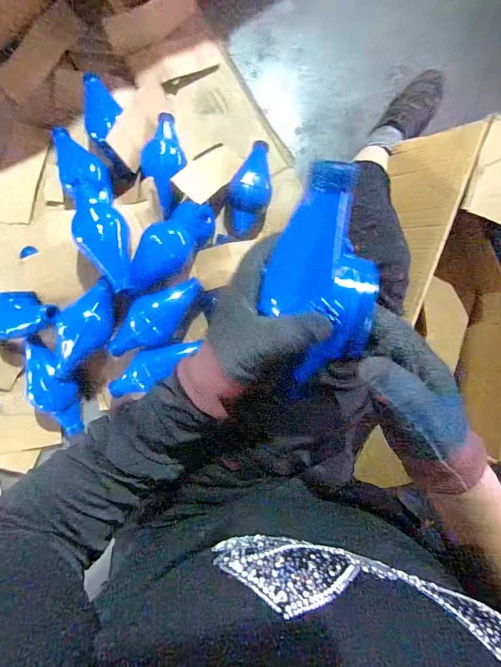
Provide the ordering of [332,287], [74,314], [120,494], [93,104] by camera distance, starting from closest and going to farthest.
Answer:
[332,287], [120,494], [74,314], [93,104]

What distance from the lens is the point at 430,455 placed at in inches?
9.08

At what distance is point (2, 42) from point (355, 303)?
2.838ft

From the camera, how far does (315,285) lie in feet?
0.821

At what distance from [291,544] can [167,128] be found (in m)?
0.724

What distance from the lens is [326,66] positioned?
2.525 feet

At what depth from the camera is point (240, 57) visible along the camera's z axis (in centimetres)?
73.6

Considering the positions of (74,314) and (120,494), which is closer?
(120,494)

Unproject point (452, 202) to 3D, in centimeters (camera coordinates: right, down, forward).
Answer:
(29.8, -19.2, 51.0)

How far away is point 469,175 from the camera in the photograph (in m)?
0.506

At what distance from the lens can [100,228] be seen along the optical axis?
531mm

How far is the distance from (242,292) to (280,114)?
666mm

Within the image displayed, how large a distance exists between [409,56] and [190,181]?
1.939ft

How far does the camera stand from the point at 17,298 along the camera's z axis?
61.1cm

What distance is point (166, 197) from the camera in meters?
0.654

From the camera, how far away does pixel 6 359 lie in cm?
66.7

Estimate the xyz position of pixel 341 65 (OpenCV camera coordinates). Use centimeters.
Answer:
(20.3, -59.6, 77.2)

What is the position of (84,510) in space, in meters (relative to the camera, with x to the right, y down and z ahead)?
(-0.128, 0.137, 0.268)

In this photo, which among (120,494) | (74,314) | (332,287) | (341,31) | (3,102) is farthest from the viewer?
(341,31)

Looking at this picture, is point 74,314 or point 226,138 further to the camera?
point 226,138

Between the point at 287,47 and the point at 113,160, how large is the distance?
1.516 ft

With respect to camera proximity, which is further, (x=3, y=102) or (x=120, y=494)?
(x=3, y=102)

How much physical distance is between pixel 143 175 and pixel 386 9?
65.9 centimetres
